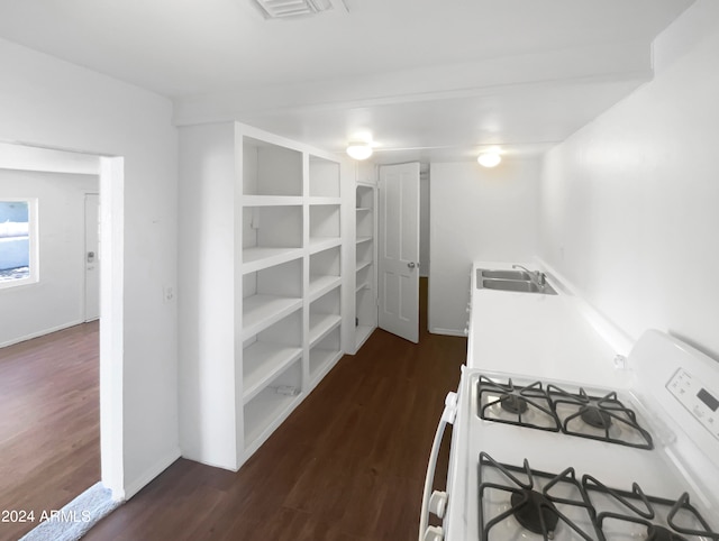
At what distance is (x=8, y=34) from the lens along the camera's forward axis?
145 cm

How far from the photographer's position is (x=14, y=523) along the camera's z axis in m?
1.98

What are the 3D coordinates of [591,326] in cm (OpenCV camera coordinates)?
(123, 30, 207)

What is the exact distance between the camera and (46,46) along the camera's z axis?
156 centimetres

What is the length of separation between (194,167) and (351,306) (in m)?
2.36

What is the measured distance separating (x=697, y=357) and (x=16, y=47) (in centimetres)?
255

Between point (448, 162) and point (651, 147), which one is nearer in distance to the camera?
point (651, 147)

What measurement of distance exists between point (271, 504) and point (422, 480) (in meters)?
0.87

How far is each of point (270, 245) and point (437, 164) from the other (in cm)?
252

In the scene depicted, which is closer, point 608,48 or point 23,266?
point 608,48

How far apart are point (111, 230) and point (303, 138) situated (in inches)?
55.3

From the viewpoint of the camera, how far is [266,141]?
2.58 meters

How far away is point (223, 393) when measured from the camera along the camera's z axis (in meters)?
2.38

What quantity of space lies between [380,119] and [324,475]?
210 centimetres

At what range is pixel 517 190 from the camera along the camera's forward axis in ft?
15.0

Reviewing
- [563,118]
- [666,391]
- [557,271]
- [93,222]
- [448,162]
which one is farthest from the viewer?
[93,222]

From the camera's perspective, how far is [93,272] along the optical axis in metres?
5.62

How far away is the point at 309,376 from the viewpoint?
3451 mm

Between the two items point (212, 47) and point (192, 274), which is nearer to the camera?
point (212, 47)

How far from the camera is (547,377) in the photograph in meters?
1.45

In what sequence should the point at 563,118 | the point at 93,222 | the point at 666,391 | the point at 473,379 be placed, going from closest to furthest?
the point at 666,391 → the point at 473,379 → the point at 563,118 → the point at 93,222

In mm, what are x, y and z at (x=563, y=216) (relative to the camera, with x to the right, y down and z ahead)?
(1581, -422, 3021)

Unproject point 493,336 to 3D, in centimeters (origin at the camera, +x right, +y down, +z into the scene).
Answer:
(65, 32, 189)
